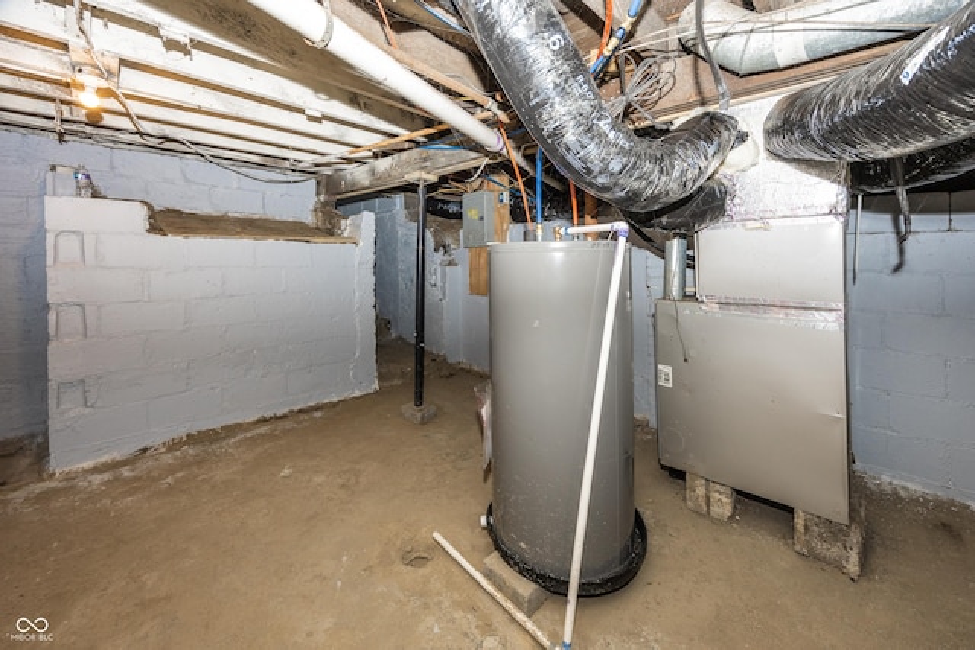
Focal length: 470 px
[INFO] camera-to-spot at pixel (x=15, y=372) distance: 312 cm
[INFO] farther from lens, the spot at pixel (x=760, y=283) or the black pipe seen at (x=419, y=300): the black pipe seen at (x=419, y=300)
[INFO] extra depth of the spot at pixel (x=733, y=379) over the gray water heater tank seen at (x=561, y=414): 36 cm
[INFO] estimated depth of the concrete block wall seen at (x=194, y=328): 330 cm
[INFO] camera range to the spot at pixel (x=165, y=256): 316 cm
